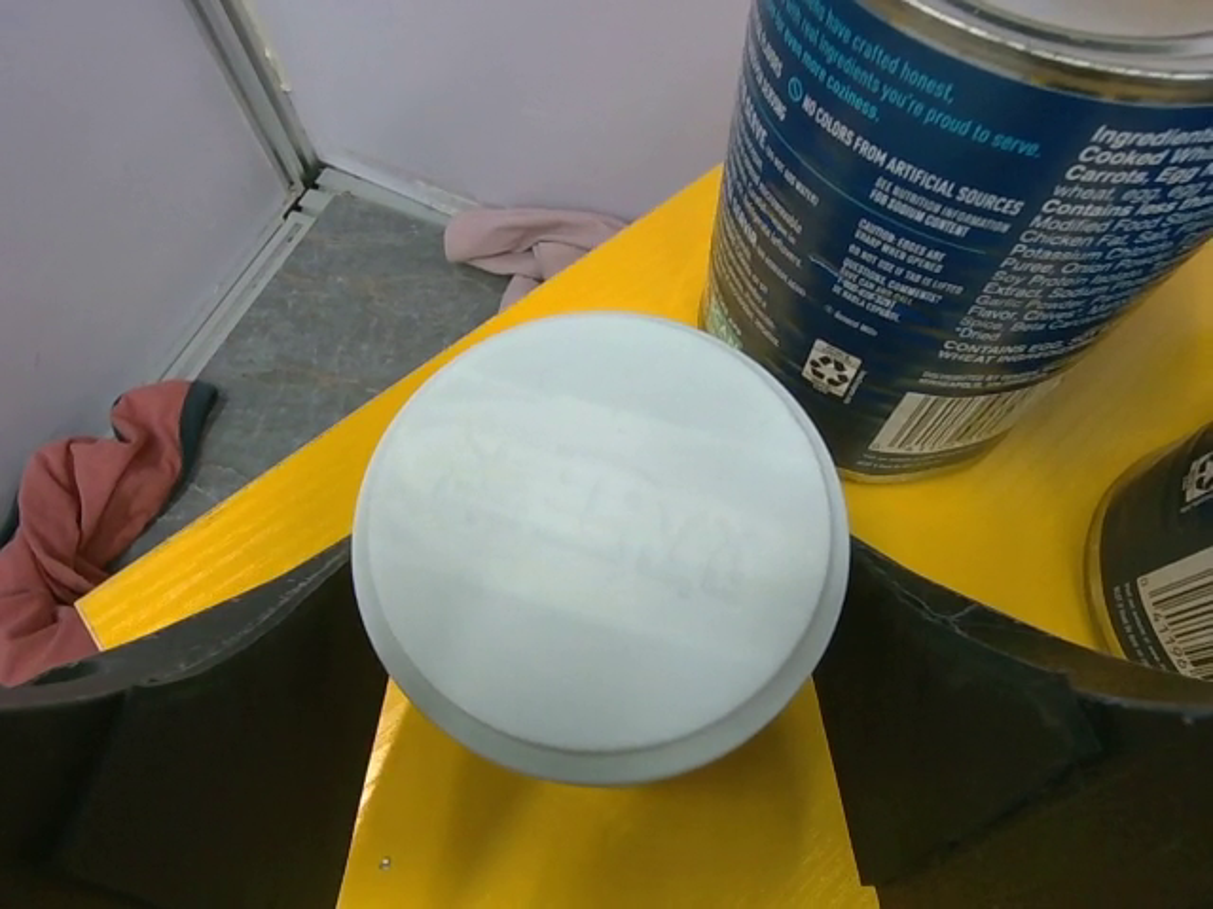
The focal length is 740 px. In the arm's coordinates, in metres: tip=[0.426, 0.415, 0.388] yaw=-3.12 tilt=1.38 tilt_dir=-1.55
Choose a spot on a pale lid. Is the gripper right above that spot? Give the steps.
Pale lid: at (599, 525)
Spot straight below the gripper: (597, 540)
Gap right in the picture ~ 0.002 m
Gap up in the picture ~ -0.019 m (measured in the arm's xy plane; from this camera angle, the point appears above the landing spot)
Picture right, in the arm's axes = (cos(yaw), sin(yaw)) = (cos(-3.12), sin(-3.12)) = (-1.000, -0.022)
Picture up, in the arm's axes = (-sin(yaw), cos(yaw)) = (0.022, -1.000)
Move = gap right * picture right + gap up * picture up = 0.002 * (-1.000, -0.022) + (-0.019) * (0.022, -1.000) = (-0.002, 0.019) m
New position = tip + move = (0.426, 0.415) + (-0.002, 0.019) = (0.424, 0.434) m
Distance to move = sqrt((-0.002)**2 + 0.019**2) = 0.019 m
Lined up (within 0.02 m)? 0.019 < 0.02, so yes
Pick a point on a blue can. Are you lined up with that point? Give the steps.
Blue can: at (961, 178)
Spot straight below the gripper: (597, 540)
Gap right in the picture ~ 0.049 m
Gap up in the picture ~ 0.020 m
Picture right, in the arm's axes = (cos(yaw), sin(yaw)) = (cos(-3.12), sin(-3.12)) = (-1.000, -0.022)
Picture up, in the arm's axes = (-sin(yaw), cos(yaw)) = (0.022, -1.000)
Move = gap right * picture right + gap up * picture up = 0.049 * (-1.000, -0.022) + 0.020 * (0.022, -1.000) = (-0.049, -0.021) m
New position = tip + move = (0.426, 0.415) + (-0.049, -0.021) = (0.377, 0.394) m
Distance to move = sqrt((-0.049)**2 + (-0.021)**2) = 0.053 m
Lined up (within 0.02 m)? 0.053 >= 0.02, so no
